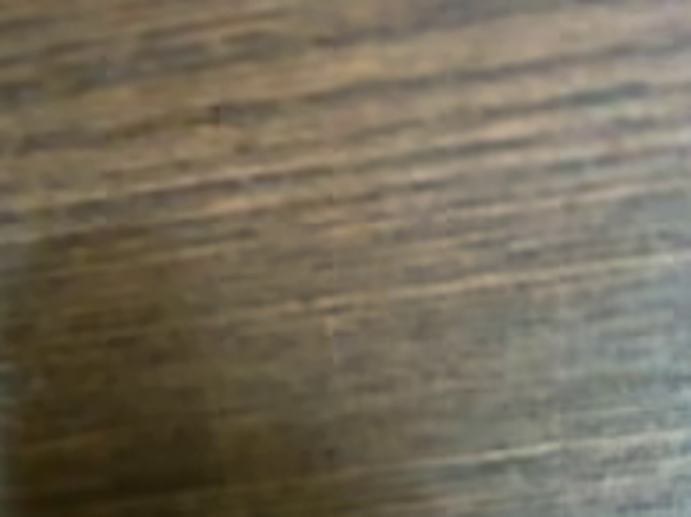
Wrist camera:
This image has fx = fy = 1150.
In this image, the depth of pixel (x=320, y=37) is roughly 7.7 cm.
Seen from the camera, pixel (x=136, y=108) lies at a depth of 7.6 cm.
The z-distance from the camera to pixel (x=473, y=136) is 8.1 cm.
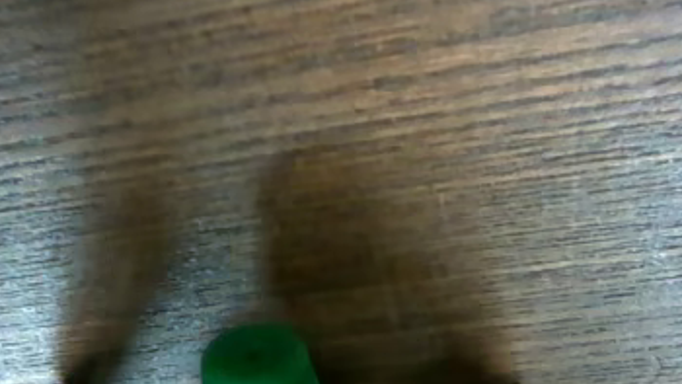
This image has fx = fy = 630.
In this image, the depth of pixel (x=217, y=119) is roughly 7.5 cm.
Seen from the camera, pixel (x=667, y=355) lies at a depth of 9.5 cm.
The z-distance from the camera to pixel (x=519, y=86) is 7.5 cm.
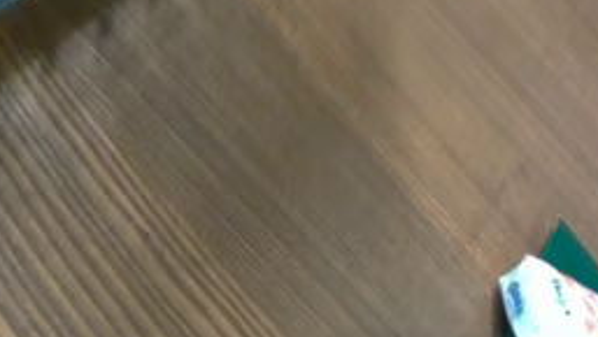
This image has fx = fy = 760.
In this image, the depth of pixel (x=485, y=108) is roughly 48.7 cm.
Seen from the camera, pixel (x=585, y=112) lies at a depth of 55.5 cm.
The z-distance from the camera to pixel (x=66, y=84) is 31.4 cm.
